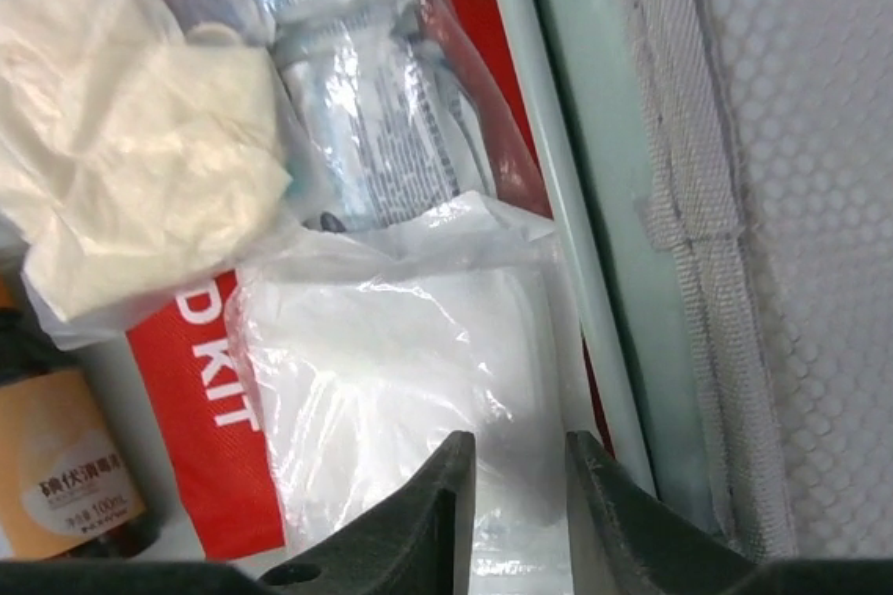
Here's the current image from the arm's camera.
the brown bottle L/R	Left
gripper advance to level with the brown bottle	0.8 inches
